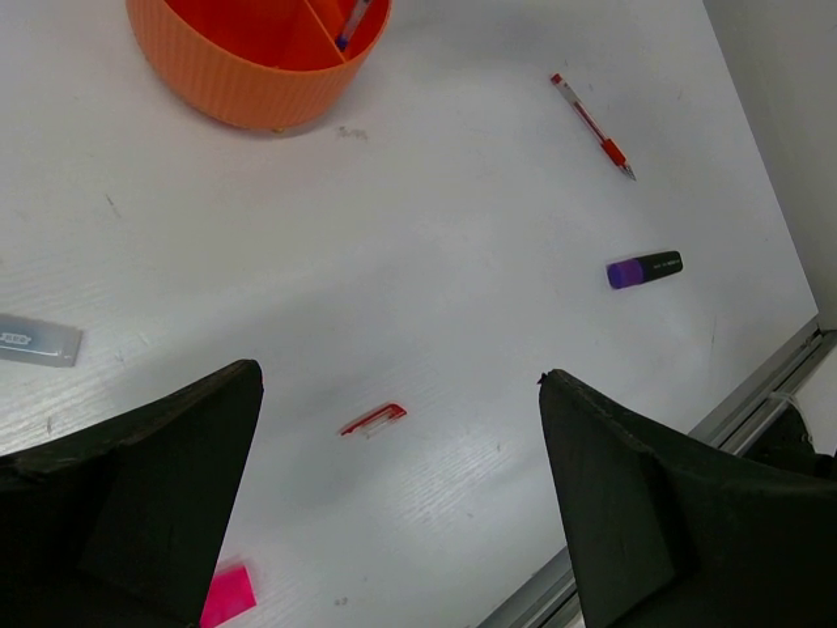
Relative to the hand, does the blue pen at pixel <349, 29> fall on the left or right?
left
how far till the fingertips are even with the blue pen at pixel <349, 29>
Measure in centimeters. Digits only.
25.7
